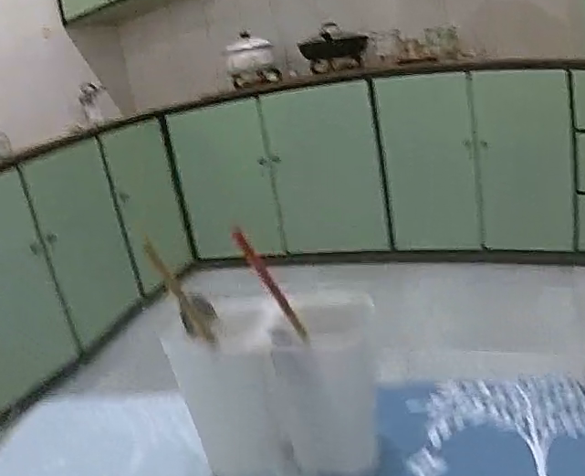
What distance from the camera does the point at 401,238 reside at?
224.9 centimetres

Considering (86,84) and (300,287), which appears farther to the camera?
(86,84)

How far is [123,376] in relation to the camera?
1754mm

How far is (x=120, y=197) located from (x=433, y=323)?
130.0cm

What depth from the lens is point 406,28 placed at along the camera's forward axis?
246.9 cm

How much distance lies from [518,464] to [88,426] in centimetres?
42.3

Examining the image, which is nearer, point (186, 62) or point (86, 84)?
point (86, 84)

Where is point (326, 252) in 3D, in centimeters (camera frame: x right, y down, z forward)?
(14.3, 6.1, 239.7)

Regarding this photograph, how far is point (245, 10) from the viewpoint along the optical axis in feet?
8.913

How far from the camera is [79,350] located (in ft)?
6.150

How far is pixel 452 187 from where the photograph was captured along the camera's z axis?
2.095m

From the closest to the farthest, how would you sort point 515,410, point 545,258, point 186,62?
1. point 515,410
2. point 545,258
3. point 186,62

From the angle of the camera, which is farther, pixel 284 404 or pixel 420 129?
pixel 420 129

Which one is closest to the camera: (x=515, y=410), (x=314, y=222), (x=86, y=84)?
(x=515, y=410)

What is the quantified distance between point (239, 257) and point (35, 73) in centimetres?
136.7

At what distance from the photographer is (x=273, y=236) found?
2471mm

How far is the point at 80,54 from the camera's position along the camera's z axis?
273.9cm

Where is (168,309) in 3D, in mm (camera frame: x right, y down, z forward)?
(-511, 283, 2259)

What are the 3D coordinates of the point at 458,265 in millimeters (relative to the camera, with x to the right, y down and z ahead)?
(652, 91, 2148)

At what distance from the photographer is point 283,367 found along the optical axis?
1.233 ft

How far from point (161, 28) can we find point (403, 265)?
186.0 centimetres

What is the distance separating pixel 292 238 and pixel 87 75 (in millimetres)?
1450

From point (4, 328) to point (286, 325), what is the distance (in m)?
1.511
